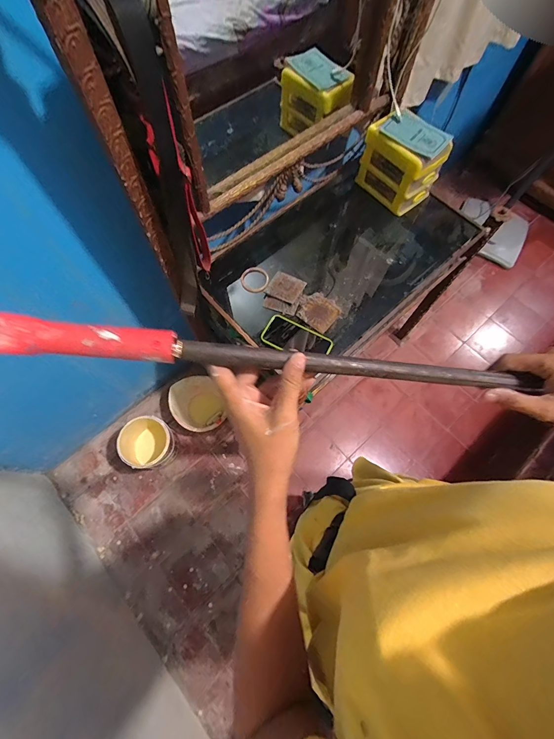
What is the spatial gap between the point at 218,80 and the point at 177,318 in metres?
1.207

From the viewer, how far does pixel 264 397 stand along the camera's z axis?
32.8cm

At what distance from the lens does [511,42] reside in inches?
43.85

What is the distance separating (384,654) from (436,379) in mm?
242

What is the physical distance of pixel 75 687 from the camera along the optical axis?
0.777 m

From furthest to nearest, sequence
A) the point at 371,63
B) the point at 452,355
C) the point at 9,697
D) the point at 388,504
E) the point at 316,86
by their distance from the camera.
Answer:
the point at 452,355 → the point at 316,86 → the point at 371,63 → the point at 9,697 → the point at 388,504

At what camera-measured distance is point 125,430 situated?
1218 millimetres

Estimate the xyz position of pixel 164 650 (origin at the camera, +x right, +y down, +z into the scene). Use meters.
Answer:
(-0.368, 0.919, 1.087)

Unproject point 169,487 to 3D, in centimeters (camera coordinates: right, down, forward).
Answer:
(-41.2, 45.1, 126.8)

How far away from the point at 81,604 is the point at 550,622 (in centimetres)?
119.0

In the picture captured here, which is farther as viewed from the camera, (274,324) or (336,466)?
(336,466)

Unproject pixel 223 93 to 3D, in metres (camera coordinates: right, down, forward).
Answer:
(-0.246, -1.283, 1.542)

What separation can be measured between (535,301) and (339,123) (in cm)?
127.6

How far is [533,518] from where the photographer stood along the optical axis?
227 mm

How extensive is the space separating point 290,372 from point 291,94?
3.274ft

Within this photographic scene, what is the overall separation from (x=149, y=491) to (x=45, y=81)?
1189 mm

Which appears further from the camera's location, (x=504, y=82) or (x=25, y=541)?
(x=504, y=82)

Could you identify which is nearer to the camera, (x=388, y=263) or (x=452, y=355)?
(x=388, y=263)

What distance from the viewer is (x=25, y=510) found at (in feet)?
3.283

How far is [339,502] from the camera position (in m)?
0.473

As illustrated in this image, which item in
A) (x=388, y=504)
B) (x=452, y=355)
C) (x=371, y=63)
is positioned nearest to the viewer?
(x=388, y=504)

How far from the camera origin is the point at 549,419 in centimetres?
34.5

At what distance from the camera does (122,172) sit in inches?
21.06
